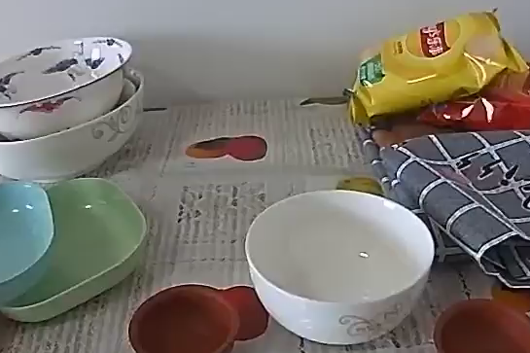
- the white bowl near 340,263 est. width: 12cm
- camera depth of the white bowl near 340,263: 44cm
